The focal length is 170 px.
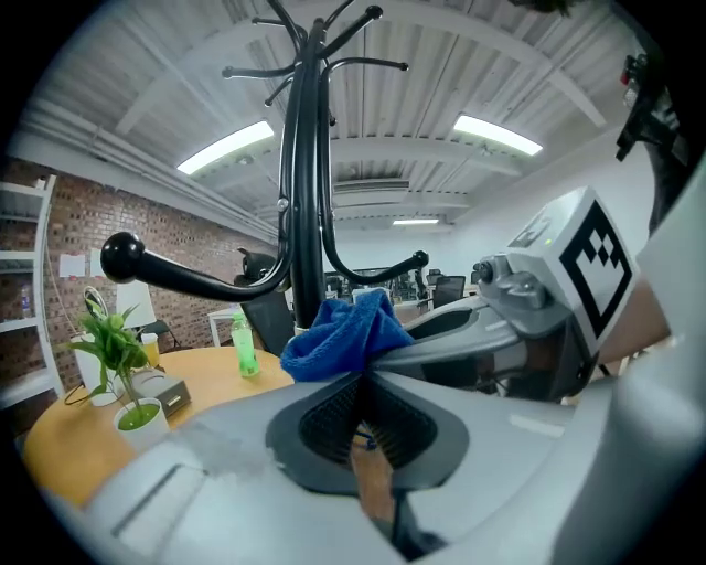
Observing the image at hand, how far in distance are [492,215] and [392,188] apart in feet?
7.919

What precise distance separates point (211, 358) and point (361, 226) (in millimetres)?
4913

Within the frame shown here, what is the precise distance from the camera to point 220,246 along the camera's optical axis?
2.720 meters

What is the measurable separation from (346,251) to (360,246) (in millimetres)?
436

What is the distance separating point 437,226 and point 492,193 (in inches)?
81.20

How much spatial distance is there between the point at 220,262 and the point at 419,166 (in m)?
4.334

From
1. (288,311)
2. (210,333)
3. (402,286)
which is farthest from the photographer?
(402,286)

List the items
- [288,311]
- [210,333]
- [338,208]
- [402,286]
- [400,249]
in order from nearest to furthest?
1. [288,311]
2. [210,333]
3. [338,208]
4. [400,249]
5. [402,286]

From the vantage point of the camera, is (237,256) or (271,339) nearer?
(271,339)

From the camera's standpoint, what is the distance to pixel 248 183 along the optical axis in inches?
93.95

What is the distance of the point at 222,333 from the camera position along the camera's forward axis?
8.895 feet

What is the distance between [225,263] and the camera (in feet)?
9.523

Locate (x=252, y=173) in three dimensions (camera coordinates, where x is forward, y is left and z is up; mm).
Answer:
(1891, 1597, 1704)

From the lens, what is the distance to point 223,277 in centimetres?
283.4

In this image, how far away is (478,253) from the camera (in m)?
3.692

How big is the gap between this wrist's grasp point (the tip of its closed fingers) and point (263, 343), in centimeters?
76.8

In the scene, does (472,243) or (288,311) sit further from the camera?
(472,243)

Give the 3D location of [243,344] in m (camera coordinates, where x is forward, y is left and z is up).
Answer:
(0.458, 0.381, -0.181)

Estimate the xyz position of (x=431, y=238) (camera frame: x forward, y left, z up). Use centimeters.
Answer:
(494.4, -228.0, 161.6)

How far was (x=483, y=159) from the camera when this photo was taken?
1875 mm

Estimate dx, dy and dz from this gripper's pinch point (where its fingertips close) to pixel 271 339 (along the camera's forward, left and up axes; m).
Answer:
(0.647, 0.453, -0.199)

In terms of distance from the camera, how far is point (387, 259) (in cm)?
516.0

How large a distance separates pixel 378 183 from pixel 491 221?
8.896 feet

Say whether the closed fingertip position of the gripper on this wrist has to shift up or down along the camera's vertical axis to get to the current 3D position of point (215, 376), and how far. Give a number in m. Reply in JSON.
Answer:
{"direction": "down", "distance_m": 0.258}

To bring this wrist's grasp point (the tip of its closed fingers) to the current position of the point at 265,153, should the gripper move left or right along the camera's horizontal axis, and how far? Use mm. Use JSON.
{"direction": "left", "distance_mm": 1404}

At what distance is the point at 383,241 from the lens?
16.474 feet

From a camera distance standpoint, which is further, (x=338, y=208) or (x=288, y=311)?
(x=338, y=208)
